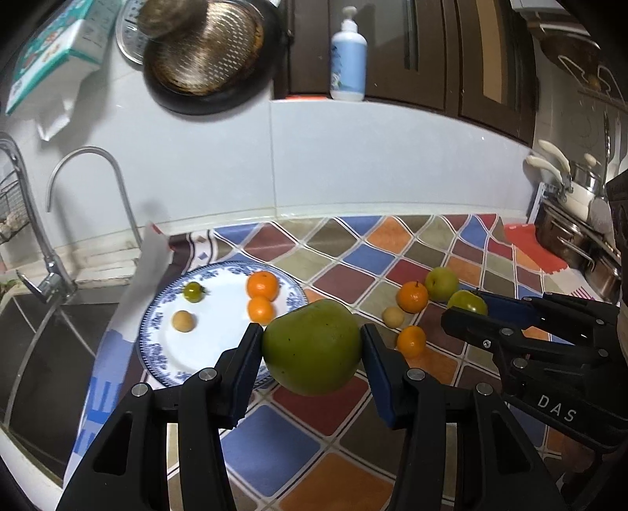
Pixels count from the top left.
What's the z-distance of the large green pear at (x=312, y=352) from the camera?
Estimated at 9.8 centimetres.

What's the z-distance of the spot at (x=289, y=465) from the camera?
Estimated at 14.9 centimetres.

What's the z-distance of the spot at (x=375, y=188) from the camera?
Estimated at 42.0 centimetres.

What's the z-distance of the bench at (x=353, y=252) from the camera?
Estimated at 40.6 centimetres.

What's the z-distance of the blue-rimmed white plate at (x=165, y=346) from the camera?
Estimated at 23.6 centimetres.

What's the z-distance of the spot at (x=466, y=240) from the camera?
Estimated at 44.3 centimetres.

